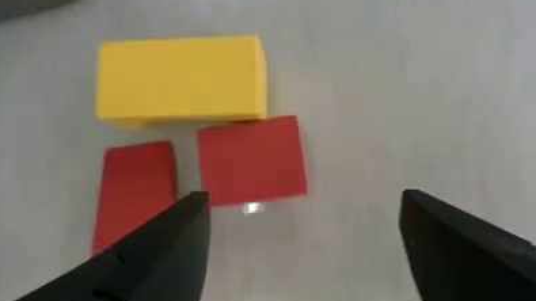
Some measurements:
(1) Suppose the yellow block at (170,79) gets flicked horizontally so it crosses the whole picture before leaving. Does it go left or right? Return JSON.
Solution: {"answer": "right"}
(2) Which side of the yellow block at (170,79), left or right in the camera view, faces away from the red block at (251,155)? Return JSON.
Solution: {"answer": "left"}
